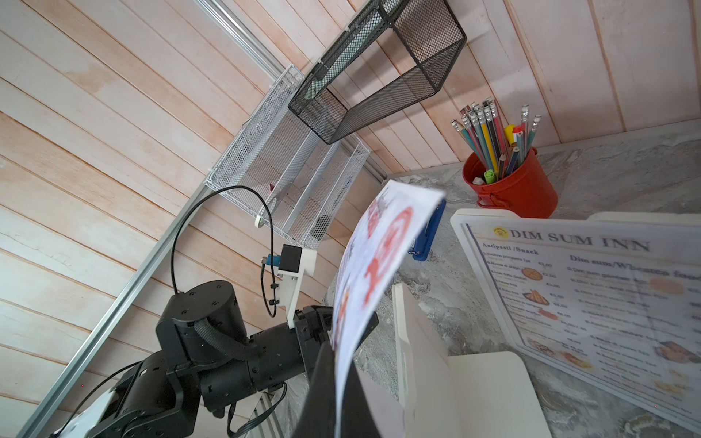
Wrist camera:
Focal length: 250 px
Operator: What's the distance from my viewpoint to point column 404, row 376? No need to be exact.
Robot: about 21cm
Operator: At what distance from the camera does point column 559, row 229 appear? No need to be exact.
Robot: about 19cm
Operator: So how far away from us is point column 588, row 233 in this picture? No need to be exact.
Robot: about 17cm
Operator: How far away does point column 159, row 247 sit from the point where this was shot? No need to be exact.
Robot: about 58cm
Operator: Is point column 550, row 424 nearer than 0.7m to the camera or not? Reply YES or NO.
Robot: YES
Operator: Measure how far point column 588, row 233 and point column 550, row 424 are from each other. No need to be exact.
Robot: about 24cm
